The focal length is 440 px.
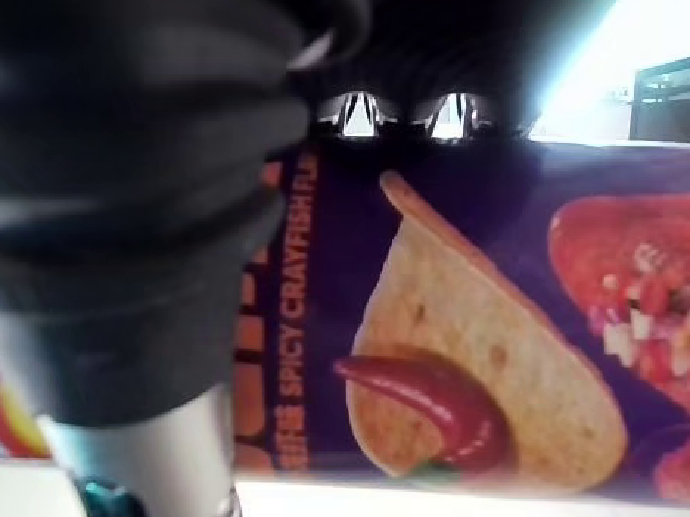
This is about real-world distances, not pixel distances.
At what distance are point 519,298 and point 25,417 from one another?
93mm

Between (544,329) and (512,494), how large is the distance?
0.112 ft

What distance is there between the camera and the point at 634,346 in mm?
76

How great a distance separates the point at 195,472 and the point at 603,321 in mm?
71

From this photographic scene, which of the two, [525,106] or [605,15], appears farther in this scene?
[525,106]

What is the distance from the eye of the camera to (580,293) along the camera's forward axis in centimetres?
7.6

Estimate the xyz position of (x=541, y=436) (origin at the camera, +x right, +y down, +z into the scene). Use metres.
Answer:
(0.035, 0.032, 0.078)

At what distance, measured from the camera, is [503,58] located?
76 millimetres

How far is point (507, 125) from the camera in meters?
0.098

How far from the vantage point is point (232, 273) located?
0.196ft

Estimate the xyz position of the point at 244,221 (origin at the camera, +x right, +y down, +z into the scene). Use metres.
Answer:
(-0.013, -0.005, 0.058)

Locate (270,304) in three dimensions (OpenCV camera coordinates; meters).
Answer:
(-0.013, 0.008, 0.076)

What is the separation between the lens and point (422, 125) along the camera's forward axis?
10.1 centimetres

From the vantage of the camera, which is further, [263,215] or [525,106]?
[525,106]

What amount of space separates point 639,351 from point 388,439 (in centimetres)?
4.5

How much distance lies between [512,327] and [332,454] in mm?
40

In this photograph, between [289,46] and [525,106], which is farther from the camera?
[525,106]

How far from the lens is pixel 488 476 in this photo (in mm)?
80

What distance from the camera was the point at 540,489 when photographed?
8.3 centimetres

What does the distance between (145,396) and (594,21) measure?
0.082 m

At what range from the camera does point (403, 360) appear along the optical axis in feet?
0.252
